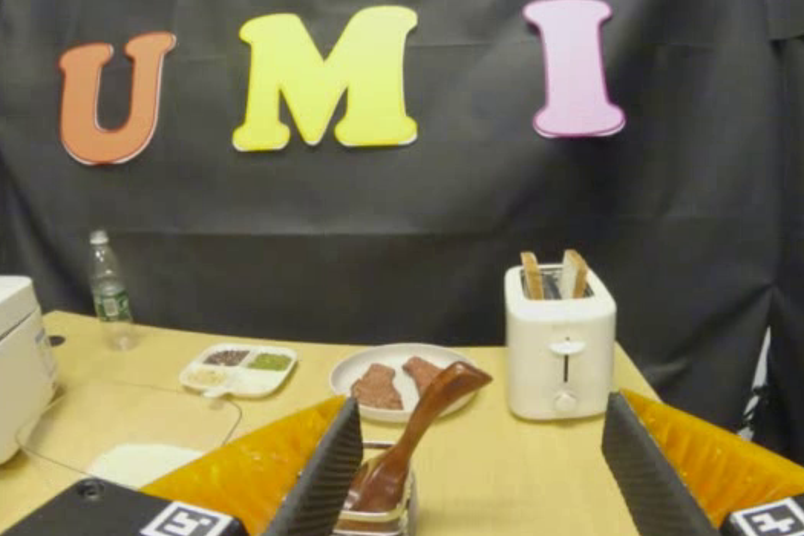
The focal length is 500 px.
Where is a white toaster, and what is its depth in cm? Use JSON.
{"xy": [556, 326], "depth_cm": 51.9}
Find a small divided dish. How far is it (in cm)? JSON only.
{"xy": [236, 368], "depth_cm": 61.7}
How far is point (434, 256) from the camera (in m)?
0.868
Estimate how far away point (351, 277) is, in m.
0.862
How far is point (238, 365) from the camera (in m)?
0.631
